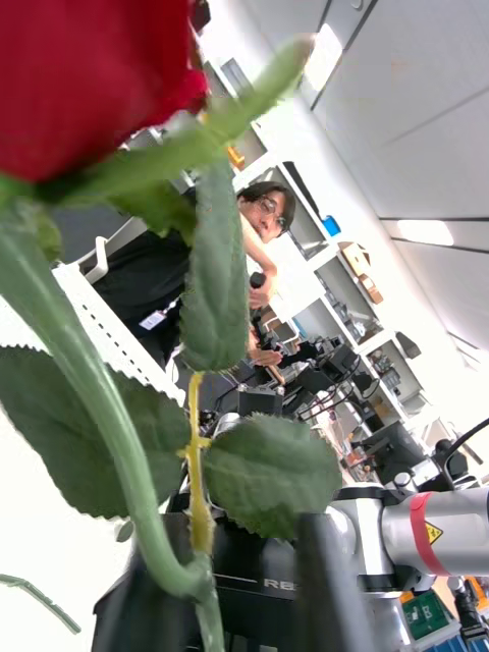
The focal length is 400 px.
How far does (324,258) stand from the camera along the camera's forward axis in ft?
17.731

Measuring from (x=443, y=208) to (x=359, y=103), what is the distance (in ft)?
4.820

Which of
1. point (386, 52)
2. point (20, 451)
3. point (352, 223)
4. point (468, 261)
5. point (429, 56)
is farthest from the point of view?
point (352, 223)

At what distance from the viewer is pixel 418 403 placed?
5.949 m

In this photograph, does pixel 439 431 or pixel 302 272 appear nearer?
pixel 302 272

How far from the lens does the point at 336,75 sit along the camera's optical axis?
4377mm

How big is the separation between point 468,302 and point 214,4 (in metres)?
4.774

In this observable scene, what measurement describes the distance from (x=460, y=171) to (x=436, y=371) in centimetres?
325.0

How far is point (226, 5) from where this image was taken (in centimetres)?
484.3

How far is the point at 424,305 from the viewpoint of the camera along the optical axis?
18.758ft

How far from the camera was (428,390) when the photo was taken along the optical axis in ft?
19.283

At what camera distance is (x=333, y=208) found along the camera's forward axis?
5439mm

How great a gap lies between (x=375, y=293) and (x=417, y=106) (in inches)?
94.78

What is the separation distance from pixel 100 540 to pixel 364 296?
5466 mm

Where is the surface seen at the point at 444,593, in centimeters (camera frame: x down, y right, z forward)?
(291.9, 220.6, 430.7)

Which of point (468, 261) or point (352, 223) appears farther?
point (352, 223)

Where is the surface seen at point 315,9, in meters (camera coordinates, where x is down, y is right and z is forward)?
(-3.150, 0.725, 3.921)

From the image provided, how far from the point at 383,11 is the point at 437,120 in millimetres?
964

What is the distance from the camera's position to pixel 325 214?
544.0cm

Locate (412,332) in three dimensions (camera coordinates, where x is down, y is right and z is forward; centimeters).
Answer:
(9.1, 244.7, 574.6)

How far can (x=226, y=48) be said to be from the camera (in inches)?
192.18

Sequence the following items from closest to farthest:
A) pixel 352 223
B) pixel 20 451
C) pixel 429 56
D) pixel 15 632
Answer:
1. pixel 15 632
2. pixel 20 451
3. pixel 429 56
4. pixel 352 223
